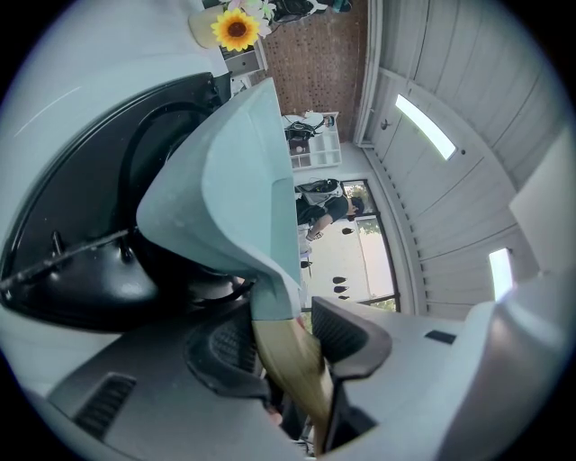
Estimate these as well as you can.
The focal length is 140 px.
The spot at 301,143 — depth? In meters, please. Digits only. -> 2.65
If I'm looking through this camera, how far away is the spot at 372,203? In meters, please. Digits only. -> 2.76
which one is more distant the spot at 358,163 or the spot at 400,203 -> spot at 358,163
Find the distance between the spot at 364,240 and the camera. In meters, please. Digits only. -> 2.55
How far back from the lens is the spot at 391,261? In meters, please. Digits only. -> 2.27
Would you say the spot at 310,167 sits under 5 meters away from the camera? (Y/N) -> Y.
